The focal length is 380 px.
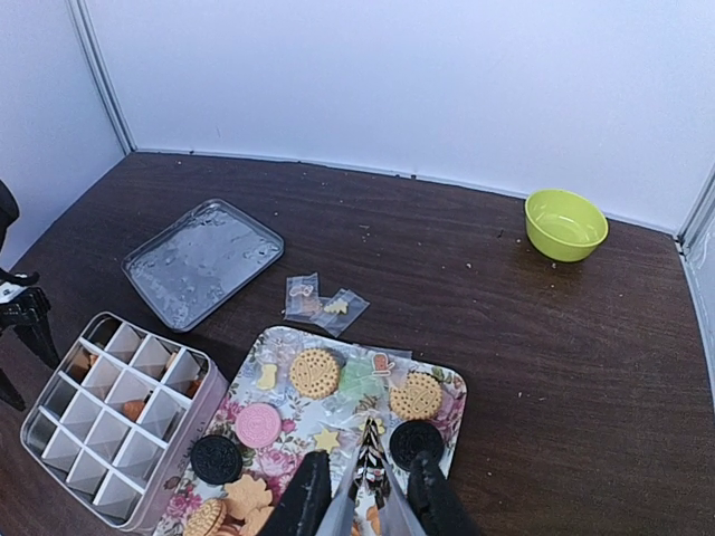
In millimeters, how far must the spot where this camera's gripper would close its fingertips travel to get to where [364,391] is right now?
244

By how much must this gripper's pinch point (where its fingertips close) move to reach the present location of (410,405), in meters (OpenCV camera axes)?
(0.041, 0.070, 0.226)

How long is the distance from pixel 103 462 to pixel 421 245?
1.405 ft

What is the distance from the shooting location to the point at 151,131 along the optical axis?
28.75 inches

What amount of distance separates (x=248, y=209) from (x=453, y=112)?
0.34 meters

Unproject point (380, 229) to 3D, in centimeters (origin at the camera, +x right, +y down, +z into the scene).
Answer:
(2.3, -4.7, 50.1)

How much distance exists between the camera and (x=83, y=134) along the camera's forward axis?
2.166ft

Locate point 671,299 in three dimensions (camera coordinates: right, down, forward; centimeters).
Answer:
(40.8, 4.6, 38.3)

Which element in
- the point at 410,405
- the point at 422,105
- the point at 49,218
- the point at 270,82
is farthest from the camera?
the point at 49,218

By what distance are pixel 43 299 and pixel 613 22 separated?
0.69 meters

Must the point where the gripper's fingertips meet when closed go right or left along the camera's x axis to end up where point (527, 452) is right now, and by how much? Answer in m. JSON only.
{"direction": "right", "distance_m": 0.146}

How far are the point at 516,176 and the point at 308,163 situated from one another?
1.128 feet

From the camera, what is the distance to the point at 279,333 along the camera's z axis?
0.38 meters

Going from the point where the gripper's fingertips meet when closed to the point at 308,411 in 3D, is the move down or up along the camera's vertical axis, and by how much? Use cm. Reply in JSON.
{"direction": "down", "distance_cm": 8.0}

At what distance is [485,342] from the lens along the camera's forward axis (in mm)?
373

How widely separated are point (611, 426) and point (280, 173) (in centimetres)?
58.9

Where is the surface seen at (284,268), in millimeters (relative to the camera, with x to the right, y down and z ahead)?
(-97, 5, 463)

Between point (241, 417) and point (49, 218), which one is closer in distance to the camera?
point (241, 417)

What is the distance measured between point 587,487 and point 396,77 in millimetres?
550

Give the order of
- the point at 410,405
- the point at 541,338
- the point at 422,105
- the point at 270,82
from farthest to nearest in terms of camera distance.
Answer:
1. the point at 270,82
2. the point at 422,105
3. the point at 541,338
4. the point at 410,405

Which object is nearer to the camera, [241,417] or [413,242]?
[241,417]

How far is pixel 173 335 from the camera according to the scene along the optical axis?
40.0cm

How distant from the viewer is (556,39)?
1.252 ft

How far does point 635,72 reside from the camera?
1.192 ft

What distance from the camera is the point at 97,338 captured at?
1.158ft

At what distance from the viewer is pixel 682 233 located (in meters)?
0.48
